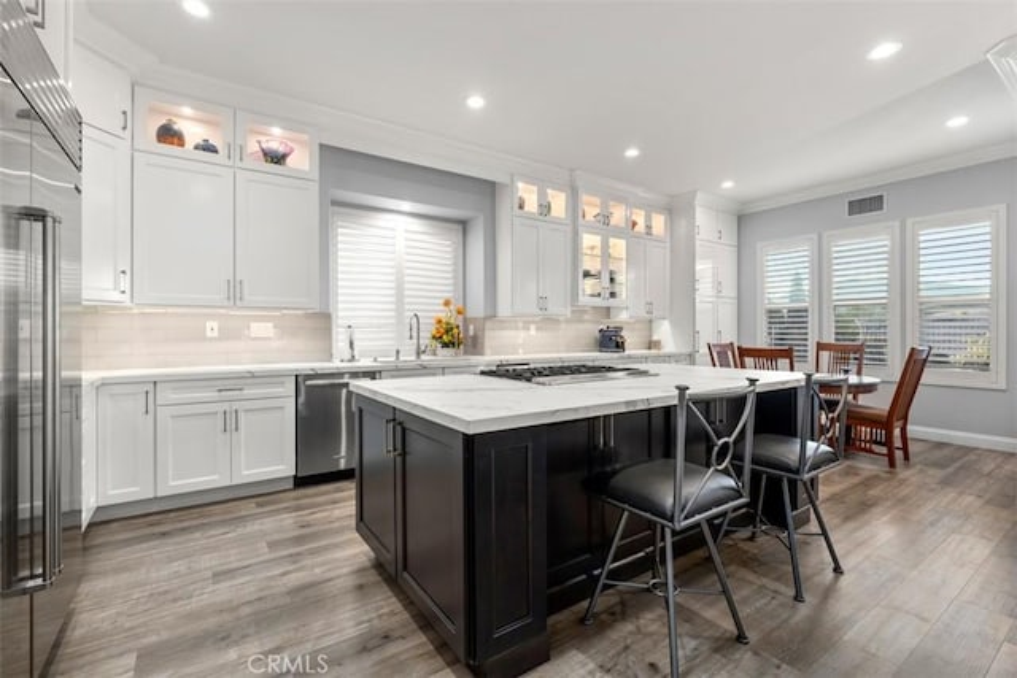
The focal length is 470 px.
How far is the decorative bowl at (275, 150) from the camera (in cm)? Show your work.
Opposite edges: (256, 142), (294, 150)
Physical size: about 31.1 cm
Apparent size = sqrt((294 - 256)^2 + (150 - 142)^2) = 39 px
Distance = focal length * physical size / apparent size = 470 * 31.1 / 39 = 374.8 cm
